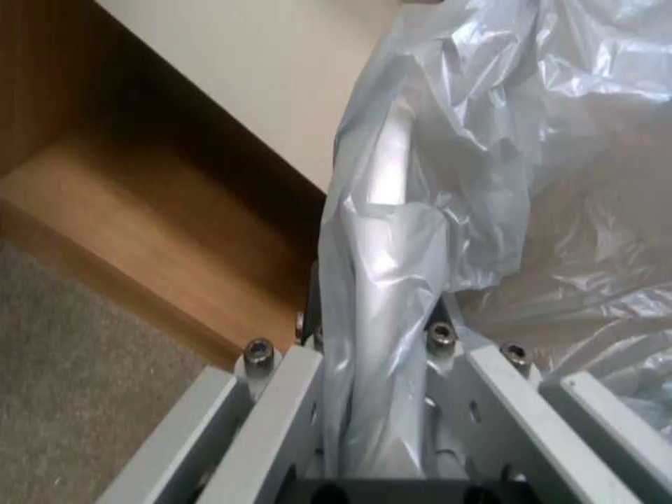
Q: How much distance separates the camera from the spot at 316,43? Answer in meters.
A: 0.240 m from the camera.
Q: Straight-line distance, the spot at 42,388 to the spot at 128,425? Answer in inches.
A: Around 3.3 in.
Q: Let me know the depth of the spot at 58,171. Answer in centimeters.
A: Approximately 38.7 cm.
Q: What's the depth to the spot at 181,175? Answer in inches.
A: 19.4 in, roughly.
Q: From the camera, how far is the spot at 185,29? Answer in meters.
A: 0.244 m from the camera.
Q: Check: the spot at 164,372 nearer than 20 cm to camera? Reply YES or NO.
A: NO
